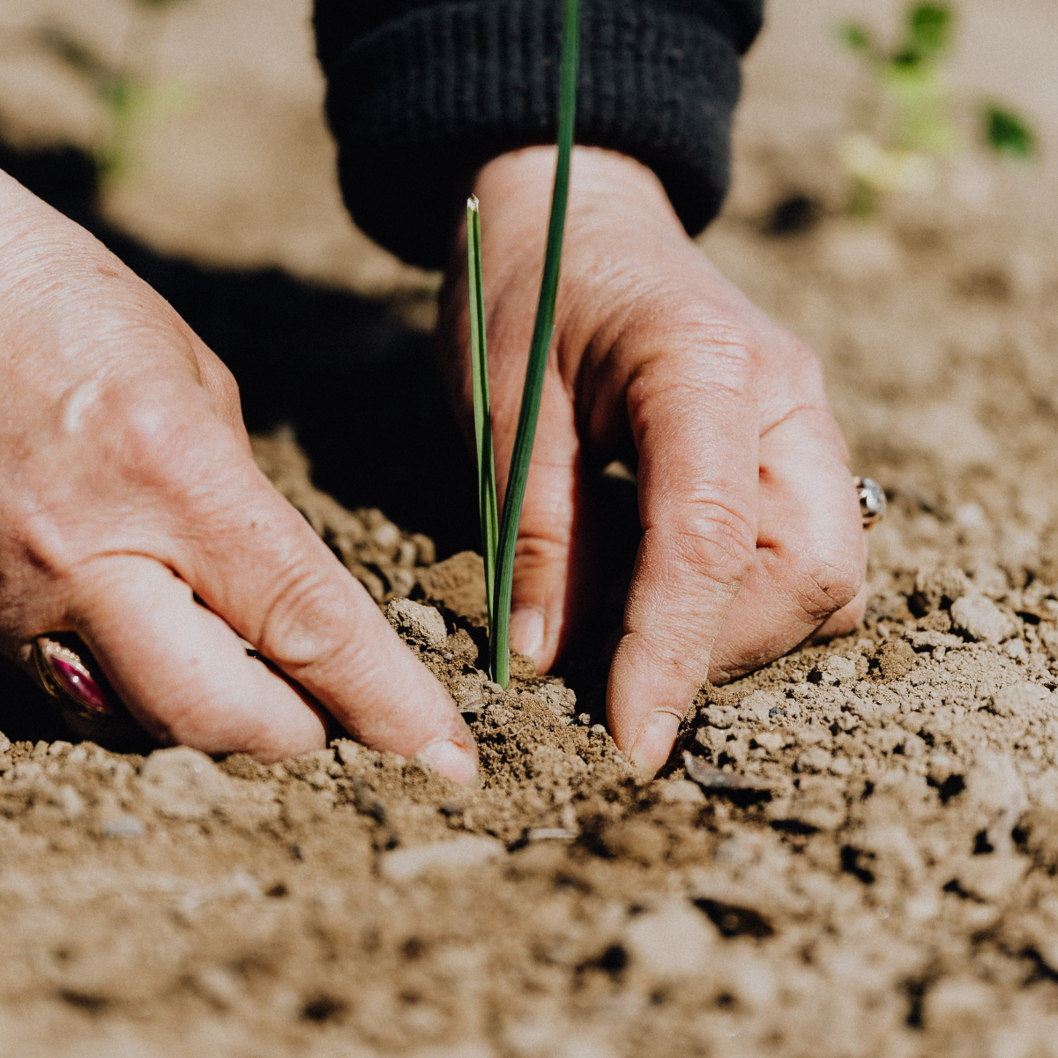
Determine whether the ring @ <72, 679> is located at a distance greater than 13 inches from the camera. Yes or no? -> No
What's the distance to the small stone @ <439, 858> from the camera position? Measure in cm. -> 23.9 centimeters
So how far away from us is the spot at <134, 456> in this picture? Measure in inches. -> 9.8 inches
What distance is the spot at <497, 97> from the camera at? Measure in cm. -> 34.6 centimeters
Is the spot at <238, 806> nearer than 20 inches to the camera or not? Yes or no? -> Yes
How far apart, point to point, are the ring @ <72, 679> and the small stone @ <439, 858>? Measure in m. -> 0.074 meters
